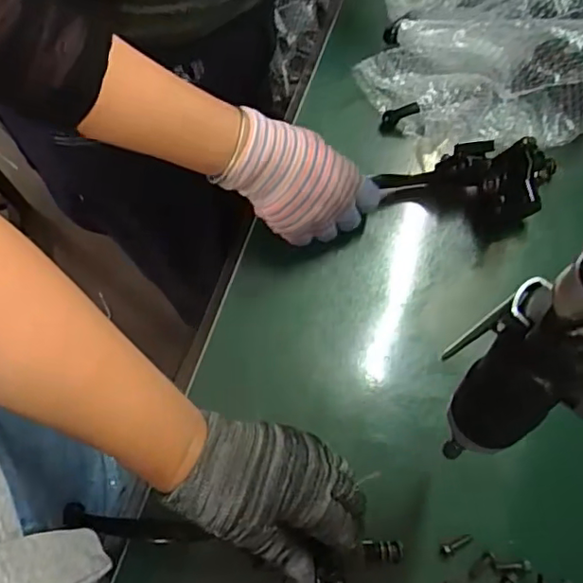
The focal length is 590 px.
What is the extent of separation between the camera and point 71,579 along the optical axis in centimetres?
30.5

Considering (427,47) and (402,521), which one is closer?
(402,521)

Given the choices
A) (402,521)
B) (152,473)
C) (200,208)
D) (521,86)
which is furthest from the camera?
(200,208)

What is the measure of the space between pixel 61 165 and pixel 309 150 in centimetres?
24.9

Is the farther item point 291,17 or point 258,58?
point 291,17

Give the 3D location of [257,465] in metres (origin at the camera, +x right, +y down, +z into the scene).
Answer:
(-0.021, 0.111, 0.373)

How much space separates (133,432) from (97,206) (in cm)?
34.9

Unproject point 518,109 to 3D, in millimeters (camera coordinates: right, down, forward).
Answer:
(225, -180, 581)

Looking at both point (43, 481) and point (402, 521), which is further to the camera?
point (402, 521)

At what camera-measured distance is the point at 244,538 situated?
0.371 meters

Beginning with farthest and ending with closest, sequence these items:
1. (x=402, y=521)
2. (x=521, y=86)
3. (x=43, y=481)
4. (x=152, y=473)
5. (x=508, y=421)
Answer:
(x=521, y=86) > (x=402, y=521) > (x=43, y=481) > (x=152, y=473) > (x=508, y=421)

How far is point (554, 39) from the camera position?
55.4 centimetres

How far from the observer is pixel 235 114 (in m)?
0.436

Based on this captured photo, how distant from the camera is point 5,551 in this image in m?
0.269

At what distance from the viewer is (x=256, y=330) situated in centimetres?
53.0

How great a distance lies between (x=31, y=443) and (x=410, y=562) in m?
0.296

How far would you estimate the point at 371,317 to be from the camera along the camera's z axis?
522 mm

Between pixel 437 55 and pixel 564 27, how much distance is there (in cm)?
11.7

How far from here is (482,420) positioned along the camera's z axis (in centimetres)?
30.6

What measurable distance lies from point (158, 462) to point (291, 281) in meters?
0.234

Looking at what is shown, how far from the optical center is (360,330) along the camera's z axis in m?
0.518

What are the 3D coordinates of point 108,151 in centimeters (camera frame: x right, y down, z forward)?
(-17.0, -12.9, 54.4)

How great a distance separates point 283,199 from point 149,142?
4.65 inches
